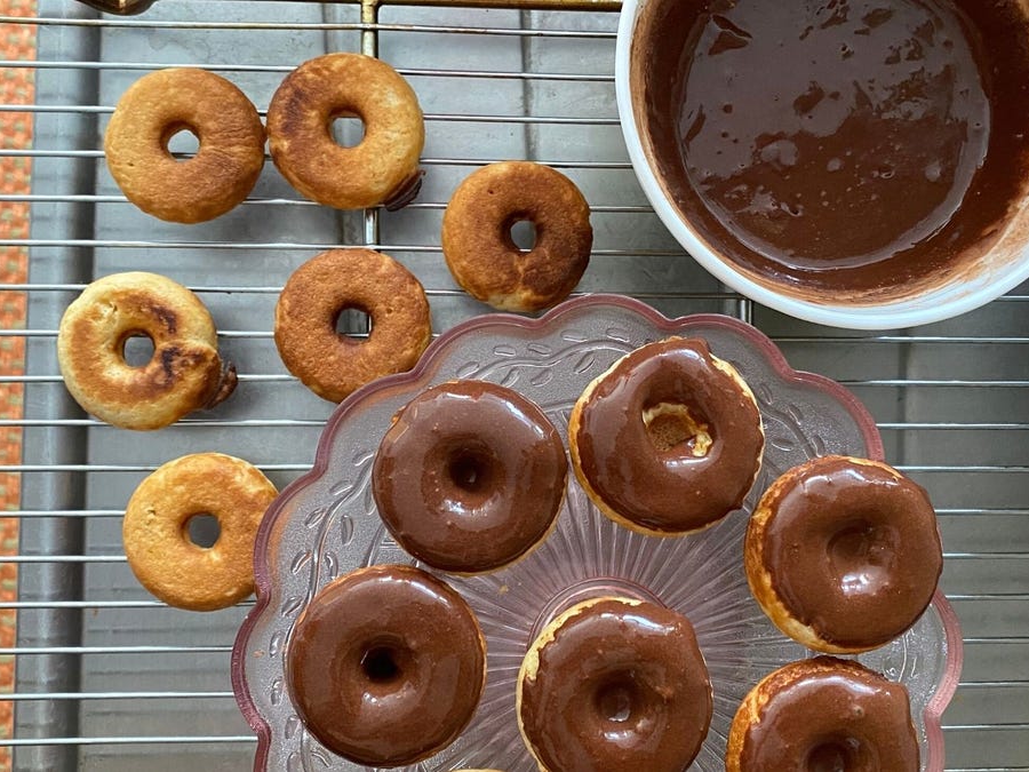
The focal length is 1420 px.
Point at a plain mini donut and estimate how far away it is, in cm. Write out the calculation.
Position in the image: (168, 364)
Edges: (61, 318), (231, 390)
Apparent size = sqrt((231 - 61)^2 + (390 - 318)^2) = 185 px
Actual size ≈ 6.5 cm
Depth = focal length * actual size / apparent size = 1420 * 6.5 / 185 = 49.9 cm
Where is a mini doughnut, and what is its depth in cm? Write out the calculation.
Position in the image: (385, 665)
Edges: (335, 753), (436, 579)
Apparent size = sqrt((436 - 335)^2 + (753 - 579)^2) = 201 px
Actual size ≈ 6.2 cm
Depth = focal length * actual size / apparent size = 1420 * 6.2 / 201 = 43.8 cm
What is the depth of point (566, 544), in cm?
48.2
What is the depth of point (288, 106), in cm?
49.9
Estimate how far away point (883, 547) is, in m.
0.456
